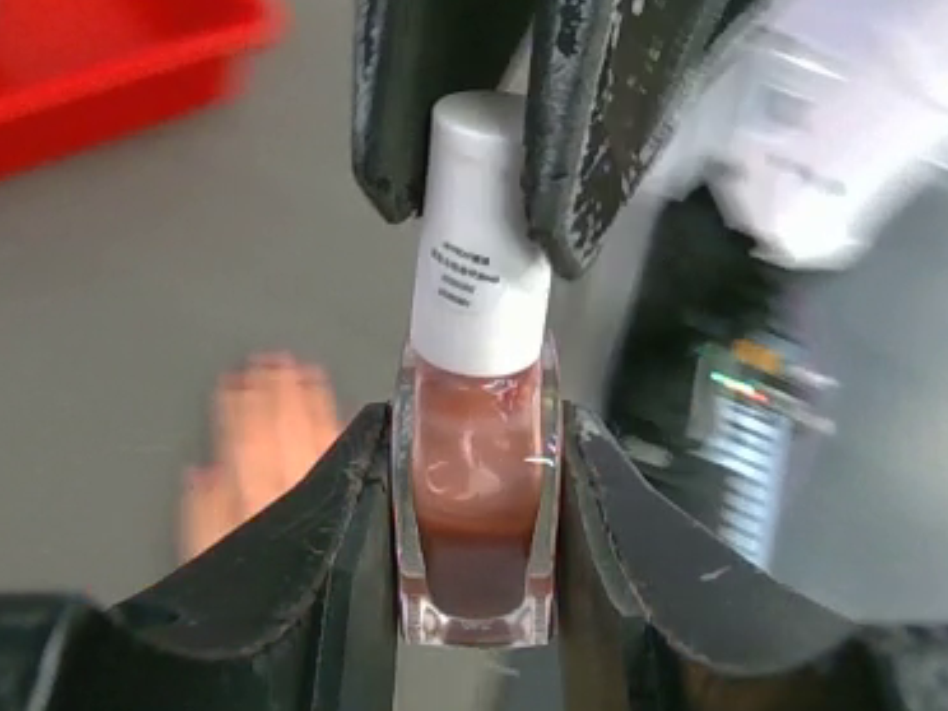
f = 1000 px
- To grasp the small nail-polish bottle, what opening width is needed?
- Just about 0.7 inches.
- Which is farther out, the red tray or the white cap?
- The red tray is further.
